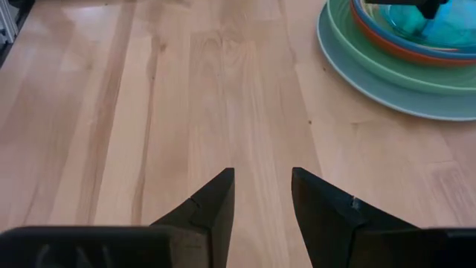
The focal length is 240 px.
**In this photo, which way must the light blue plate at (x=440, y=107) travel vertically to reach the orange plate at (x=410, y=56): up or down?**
Up

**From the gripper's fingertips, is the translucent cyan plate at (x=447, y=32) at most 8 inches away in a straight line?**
No

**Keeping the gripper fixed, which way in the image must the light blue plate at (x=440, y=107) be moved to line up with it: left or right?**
Left

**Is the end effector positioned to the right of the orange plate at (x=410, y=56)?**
No

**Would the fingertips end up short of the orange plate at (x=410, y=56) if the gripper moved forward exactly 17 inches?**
No

